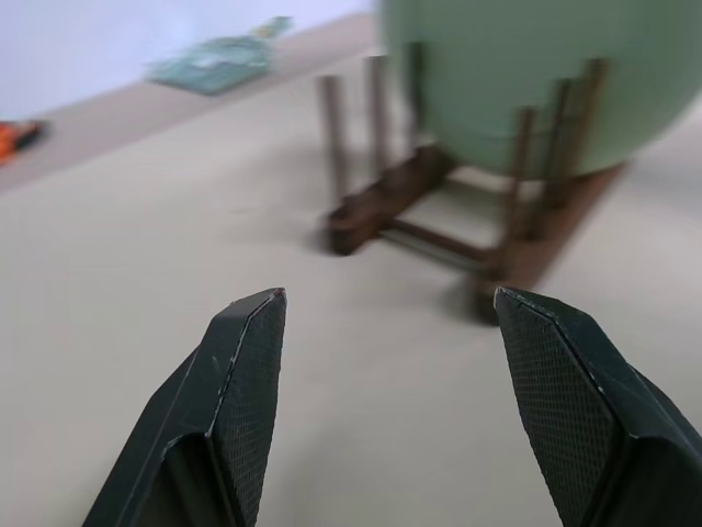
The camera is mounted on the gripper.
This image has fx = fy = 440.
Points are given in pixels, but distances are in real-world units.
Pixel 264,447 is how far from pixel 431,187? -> 251 mm
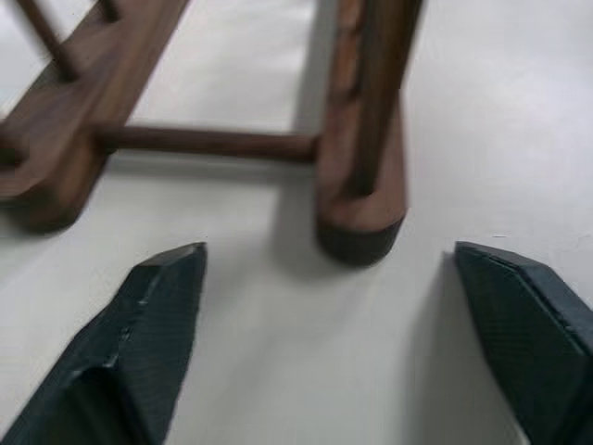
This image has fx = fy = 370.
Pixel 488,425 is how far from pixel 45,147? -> 136 mm
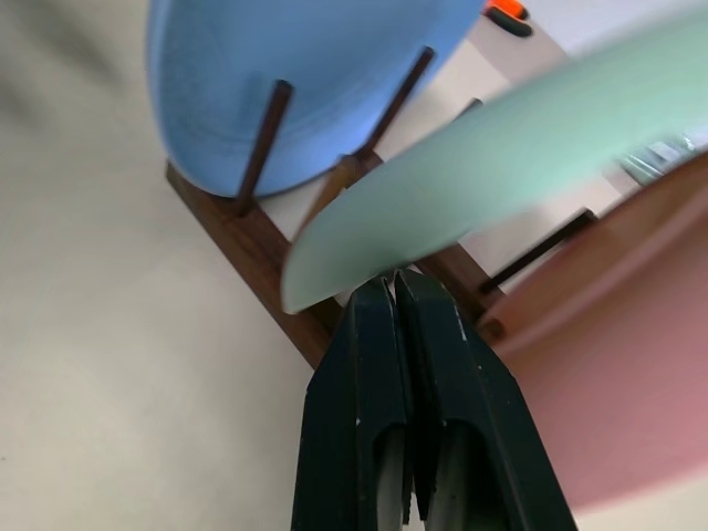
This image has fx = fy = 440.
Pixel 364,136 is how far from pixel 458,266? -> 96 mm
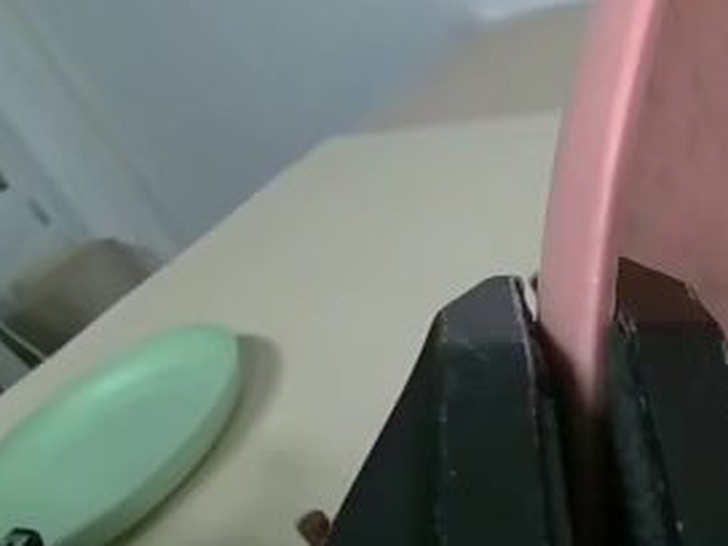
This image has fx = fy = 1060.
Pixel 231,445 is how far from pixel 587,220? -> 491 mm
